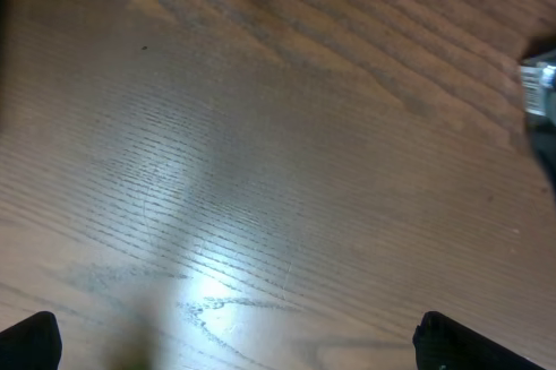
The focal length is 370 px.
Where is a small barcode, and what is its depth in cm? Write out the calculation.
Position in the image: (529, 72)
Endpoints: (529, 67), (535, 113)
Size in pixels = sqrt((535 - 529)^2 + (113 - 67)^2) = 46 px
Actual size ≈ 3.2 cm
Distance = focal length * actual size / size in pixels = 370 * 3.2 / 46 = 25.7 cm
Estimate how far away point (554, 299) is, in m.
0.307
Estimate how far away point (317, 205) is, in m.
0.281
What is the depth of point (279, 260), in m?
0.300
